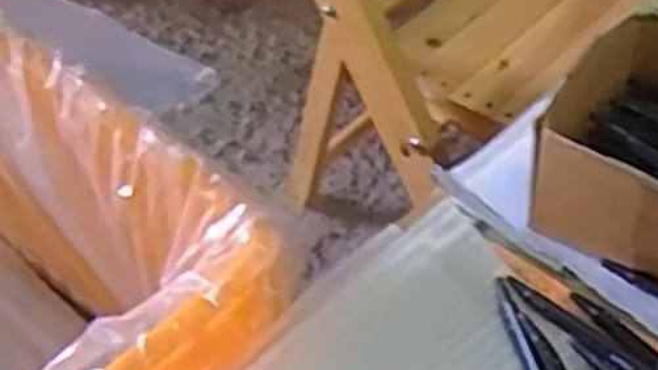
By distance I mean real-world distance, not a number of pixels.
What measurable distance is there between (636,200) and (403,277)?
0.361ft

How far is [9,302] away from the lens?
66.8 centimetres

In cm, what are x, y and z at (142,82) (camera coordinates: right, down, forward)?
(-12.6, -7.0, 71.9)

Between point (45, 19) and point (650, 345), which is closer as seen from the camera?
point (650, 345)

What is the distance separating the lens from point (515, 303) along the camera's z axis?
471 millimetres

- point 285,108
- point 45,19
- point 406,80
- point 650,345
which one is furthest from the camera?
point 285,108

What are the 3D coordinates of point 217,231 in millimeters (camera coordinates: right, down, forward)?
(-50, 21, 471)

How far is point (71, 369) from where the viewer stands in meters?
0.42

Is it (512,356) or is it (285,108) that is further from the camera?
(285,108)

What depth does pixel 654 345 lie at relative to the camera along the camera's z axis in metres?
0.45

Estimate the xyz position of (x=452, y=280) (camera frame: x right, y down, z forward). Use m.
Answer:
(0.057, 0.044, 0.474)

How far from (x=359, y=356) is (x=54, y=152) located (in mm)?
197

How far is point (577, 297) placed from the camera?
1.557 ft

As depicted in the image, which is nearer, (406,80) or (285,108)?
(406,80)

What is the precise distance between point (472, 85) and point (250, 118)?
42.4 cm

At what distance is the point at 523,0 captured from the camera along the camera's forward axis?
1.02 m

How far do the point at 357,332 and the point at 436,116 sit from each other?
0.50m

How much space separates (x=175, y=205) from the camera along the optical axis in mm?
484

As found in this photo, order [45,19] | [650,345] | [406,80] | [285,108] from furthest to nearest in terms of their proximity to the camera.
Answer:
[285,108]
[406,80]
[45,19]
[650,345]

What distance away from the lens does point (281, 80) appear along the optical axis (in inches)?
52.77

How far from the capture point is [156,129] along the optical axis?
0.49 metres

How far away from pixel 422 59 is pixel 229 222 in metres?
0.52

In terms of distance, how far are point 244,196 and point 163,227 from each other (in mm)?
45
